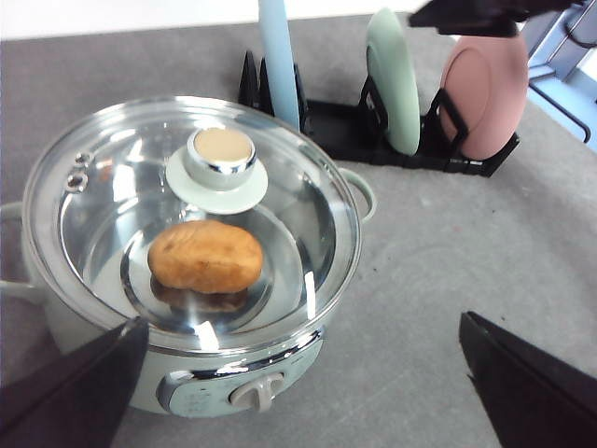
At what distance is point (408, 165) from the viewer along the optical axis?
647 millimetres

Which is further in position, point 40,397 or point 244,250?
point 244,250

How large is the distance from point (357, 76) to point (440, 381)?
22.11 inches

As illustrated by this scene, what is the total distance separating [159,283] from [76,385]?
0.303 metres

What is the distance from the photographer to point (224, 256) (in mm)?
345

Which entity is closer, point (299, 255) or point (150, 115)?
point (150, 115)

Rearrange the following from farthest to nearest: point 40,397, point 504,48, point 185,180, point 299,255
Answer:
point 504,48, point 299,255, point 185,180, point 40,397

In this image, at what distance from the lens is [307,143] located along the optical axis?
398mm

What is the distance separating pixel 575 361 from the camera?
1.652 ft

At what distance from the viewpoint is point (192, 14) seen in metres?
0.737

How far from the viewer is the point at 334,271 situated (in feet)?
1.069

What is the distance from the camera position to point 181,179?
0.950 ft

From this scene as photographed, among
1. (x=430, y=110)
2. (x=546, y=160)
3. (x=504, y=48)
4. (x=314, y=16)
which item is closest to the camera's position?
(x=504, y=48)

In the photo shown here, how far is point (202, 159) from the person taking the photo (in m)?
0.274

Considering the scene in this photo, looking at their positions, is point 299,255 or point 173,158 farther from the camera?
point 299,255

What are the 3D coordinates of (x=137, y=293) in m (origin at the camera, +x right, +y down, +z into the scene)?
(-0.151, 0.061, 0.372)

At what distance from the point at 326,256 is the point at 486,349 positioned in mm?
251

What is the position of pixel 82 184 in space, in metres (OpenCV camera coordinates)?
(-0.167, -0.029, 0.313)

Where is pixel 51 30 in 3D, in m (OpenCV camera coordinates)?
(-0.377, -0.281, 0.618)

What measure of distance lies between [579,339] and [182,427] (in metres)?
0.474

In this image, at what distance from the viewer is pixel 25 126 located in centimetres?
50.2

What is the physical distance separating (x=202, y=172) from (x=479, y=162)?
514 millimetres

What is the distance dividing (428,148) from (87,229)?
507mm
